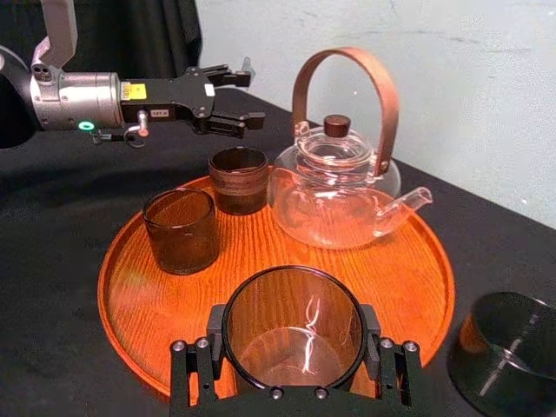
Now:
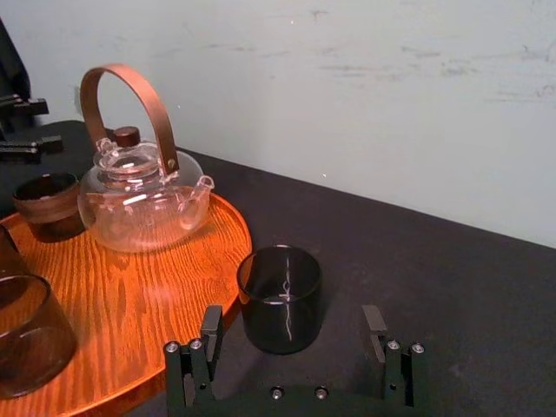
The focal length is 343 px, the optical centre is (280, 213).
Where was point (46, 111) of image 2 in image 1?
[246, 84]
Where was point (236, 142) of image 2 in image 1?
[415, 141]
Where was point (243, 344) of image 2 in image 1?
[450, 392]
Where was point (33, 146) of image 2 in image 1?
[241, 120]
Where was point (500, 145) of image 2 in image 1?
out of view
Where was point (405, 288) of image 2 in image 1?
out of view
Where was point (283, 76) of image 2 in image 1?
[509, 77]
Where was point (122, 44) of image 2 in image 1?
[310, 20]
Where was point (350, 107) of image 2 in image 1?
out of view
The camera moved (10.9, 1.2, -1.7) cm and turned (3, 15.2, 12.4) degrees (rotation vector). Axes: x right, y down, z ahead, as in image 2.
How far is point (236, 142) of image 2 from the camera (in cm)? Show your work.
In image 1: (415, 141)
Lens distortion: small
Without the rotation = (415, 141) rotated by (-3, -15.2, -12.4) degrees = (302, 147)
Disparity in x = 302 − 236 = 66 px
Pixels from centre = 302 − 280 = 22 px
Depth = (focal length × move right − pixels from centre × move ahead) / disparity = (343 × 10.9 − 22 × (-1.7)) / 66 = (3738.7 − (-37.4)) / 66 = 3776.1 / 66 = 57.2 cm
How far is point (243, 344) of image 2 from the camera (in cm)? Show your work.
In image 1: (450, 392)
Lens distortion: small
Without the rotation = (450, 392) rotated by (-3, -15.2, -12.4) degrees = (383, 367)
Disparity in x = 383 − 243 = 140 px
Pixels from centre = 383 − 280 = 103 px
Depth = (focal length × move right − pixels from centre × move ahead) / disparity = (343 × 10.9 − 103 × (-1.7)) / 140 = (3738.7 − (-175.1)) / 140 = 3913.8 / 140 = 28.0 cm
